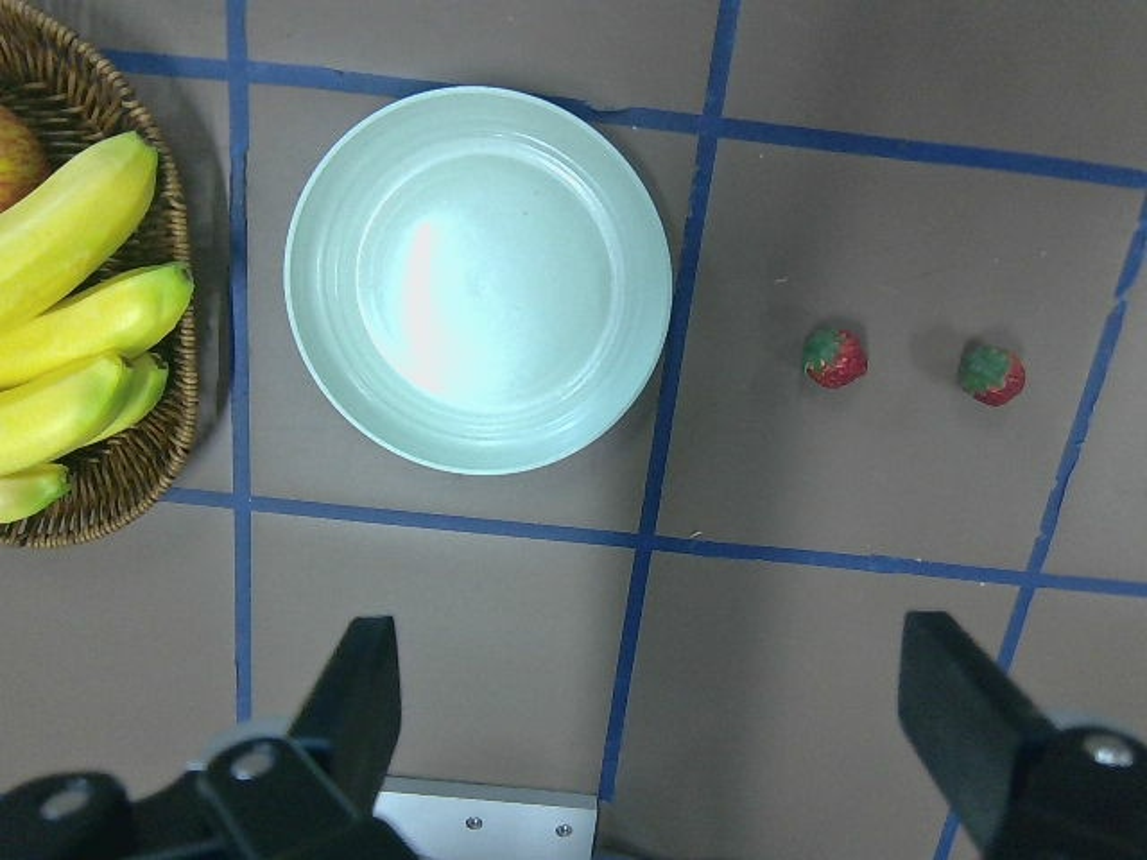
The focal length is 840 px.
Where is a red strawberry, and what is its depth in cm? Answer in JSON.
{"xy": [834, 357], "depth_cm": 43.7}
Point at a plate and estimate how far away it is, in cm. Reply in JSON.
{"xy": [479, 273], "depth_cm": 44.2}
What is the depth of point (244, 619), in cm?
51.5
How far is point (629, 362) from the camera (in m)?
0.445
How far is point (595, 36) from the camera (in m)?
0.410
